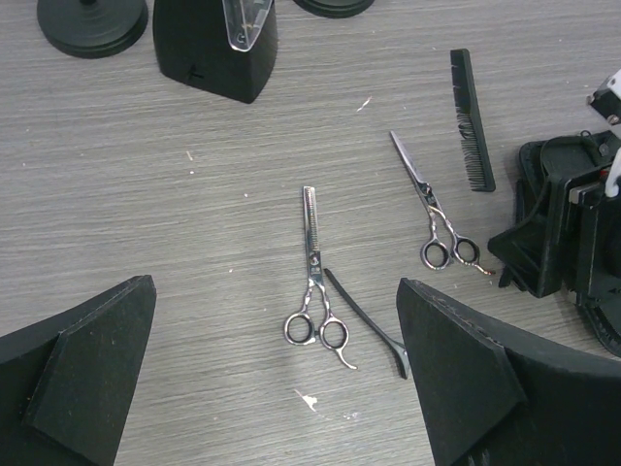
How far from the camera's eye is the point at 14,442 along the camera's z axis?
2.68 inches

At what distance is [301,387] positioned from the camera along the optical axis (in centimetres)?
34.6

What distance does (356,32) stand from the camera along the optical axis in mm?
464

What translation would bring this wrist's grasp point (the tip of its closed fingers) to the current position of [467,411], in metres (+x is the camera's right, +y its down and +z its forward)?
(0.049, 0.022, -0.051)

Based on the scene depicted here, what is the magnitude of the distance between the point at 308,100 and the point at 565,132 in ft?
0.903

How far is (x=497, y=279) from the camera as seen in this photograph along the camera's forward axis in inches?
15.69

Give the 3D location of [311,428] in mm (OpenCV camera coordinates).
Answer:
(1, 158, 338)

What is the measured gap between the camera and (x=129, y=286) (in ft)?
0.414

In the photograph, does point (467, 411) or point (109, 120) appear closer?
point (467, 411)

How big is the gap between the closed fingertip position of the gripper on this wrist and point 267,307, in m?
0.219

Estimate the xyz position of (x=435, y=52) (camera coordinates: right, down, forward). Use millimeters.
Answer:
(136, -198, 469)

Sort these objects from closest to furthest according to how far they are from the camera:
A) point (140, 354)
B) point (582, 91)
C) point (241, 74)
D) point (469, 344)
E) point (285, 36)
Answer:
point (469, 344), point (140, 354), point (241, 74), point (285, 36), point (582, 91)

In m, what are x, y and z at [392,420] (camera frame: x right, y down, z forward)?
(0.067, 0.154, 0.348)

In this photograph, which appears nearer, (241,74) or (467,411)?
(467,411)

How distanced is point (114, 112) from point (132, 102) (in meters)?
0.020

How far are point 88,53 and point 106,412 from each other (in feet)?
1.354

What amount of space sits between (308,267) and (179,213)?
126 millimetres

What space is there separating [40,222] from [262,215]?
19.8 centimetres

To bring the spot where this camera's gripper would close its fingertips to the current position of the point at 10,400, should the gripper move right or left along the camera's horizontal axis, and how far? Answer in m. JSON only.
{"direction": "left", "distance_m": 0.037}

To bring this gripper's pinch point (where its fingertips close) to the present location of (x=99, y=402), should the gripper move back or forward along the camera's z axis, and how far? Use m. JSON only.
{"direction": "back", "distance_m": 0.048}

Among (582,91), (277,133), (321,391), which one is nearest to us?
(321,391)

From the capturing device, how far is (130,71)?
0.413 m

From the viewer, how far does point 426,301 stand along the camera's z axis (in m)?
0.122

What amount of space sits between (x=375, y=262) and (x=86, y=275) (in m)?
0.255

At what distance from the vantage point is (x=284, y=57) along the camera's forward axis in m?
0.442

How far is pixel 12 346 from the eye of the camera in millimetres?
80

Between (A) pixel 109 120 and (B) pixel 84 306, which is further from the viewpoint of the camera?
(A) pixel 109 120
